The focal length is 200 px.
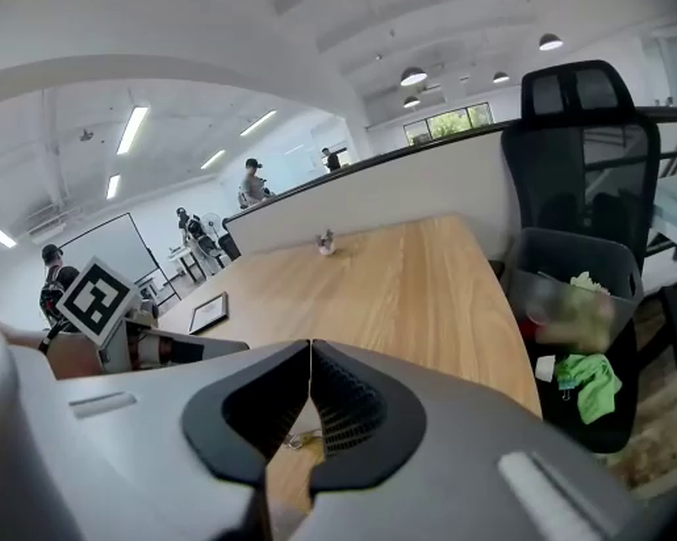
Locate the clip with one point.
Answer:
(303, 440)

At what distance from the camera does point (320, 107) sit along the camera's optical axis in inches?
111.30

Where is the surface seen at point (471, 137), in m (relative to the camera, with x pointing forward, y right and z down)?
(0.522, 0.457, -0.426)

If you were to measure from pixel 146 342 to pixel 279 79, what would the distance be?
107.31 inches

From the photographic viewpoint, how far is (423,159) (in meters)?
0.613

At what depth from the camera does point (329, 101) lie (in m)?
2.892

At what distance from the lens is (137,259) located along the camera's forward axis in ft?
6.311

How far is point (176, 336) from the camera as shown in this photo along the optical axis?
148 mm

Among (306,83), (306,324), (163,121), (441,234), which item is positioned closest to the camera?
(306,324)

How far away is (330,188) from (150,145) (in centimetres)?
543.0

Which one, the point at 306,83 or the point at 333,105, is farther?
the point at 333,105

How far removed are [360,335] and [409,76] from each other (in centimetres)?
430.3

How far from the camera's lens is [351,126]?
4.504m

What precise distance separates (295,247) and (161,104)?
4224 mm

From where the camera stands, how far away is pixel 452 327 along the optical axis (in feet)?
0.963

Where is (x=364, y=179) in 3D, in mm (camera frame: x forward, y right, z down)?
(717, 107, -348)

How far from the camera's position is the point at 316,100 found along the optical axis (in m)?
2.475

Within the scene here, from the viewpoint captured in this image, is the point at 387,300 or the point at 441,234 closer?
the point at 387,300
